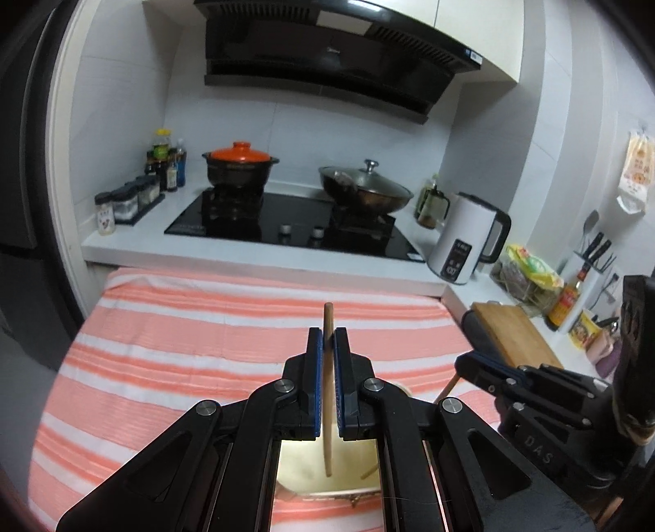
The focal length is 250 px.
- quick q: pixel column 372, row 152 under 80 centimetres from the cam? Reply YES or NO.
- NO.
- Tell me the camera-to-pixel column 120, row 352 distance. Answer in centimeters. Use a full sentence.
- Pixel column 120, row 352 sits 32.2 centimetres from the camera.
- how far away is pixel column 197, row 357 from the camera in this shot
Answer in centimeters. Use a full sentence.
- Looking through the camera, pixel column 197, row 357 is about 37.3 centimetres away.
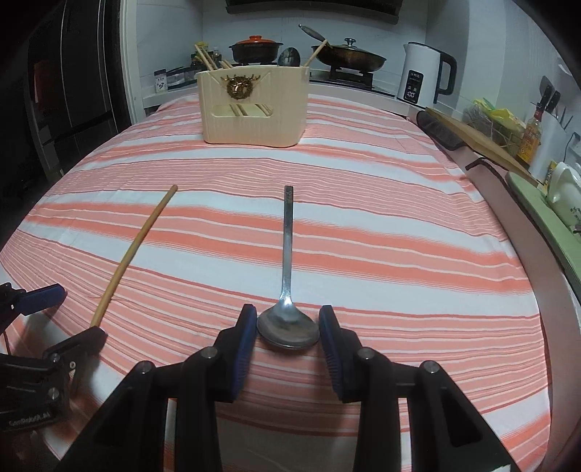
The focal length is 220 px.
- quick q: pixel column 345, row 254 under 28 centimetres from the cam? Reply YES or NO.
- YES.
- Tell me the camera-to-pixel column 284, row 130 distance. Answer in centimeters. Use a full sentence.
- Pixel column 284, row 130 sits 29.0 centimetres from the camera.
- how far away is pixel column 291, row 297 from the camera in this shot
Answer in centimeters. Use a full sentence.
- Looking through the camera, pixel column 291, row 297 is about 14.7 centimetres away.
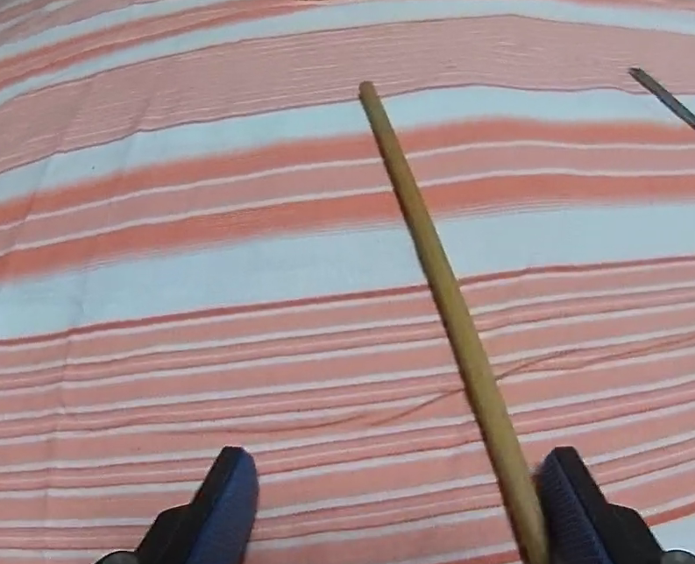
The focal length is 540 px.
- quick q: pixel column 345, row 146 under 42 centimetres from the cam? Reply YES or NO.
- YES.
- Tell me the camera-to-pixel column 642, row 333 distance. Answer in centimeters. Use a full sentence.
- Pixel column 642, row 333 sits 13.9 centimetres from the camera.
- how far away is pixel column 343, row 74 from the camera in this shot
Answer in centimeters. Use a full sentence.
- Looking through the camera, pixel column 343, row 74 is about 24.3 centimetres away.
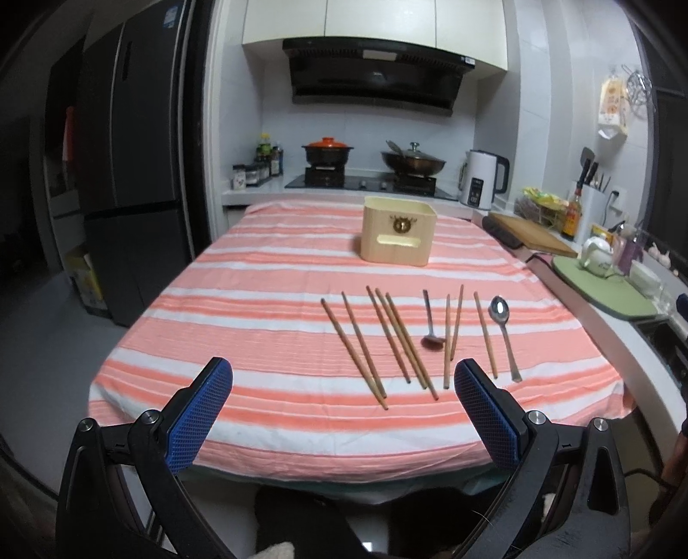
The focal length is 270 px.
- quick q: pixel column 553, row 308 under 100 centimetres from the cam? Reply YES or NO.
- YES.
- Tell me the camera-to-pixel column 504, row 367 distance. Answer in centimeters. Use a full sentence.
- Pixel column 504, row 367 sits 32.4 centimetres from the camera.
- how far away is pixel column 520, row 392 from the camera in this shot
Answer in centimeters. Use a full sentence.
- Looking through the camera, pixel column 520, row 392 is about 27.7 centimetres away.
